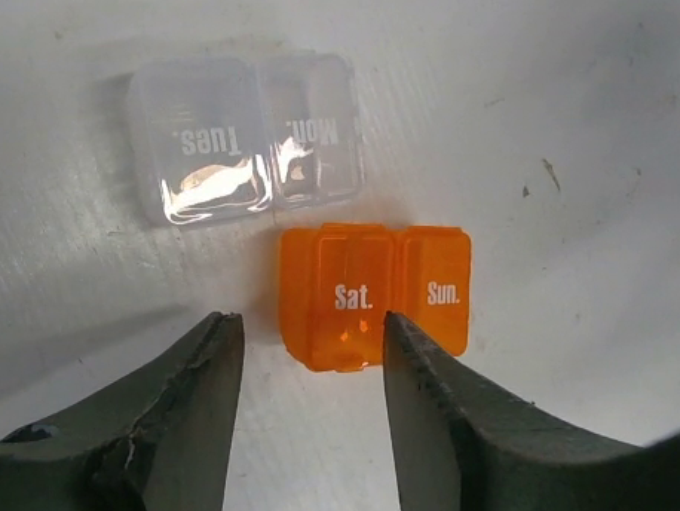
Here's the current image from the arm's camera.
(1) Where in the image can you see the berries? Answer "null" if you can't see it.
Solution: null
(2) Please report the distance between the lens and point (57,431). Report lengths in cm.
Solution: About 7.1 centimetres.
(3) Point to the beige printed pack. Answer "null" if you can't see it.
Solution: null
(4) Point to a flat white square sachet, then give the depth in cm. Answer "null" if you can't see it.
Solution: null
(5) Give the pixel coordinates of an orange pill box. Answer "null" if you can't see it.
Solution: (376,294)
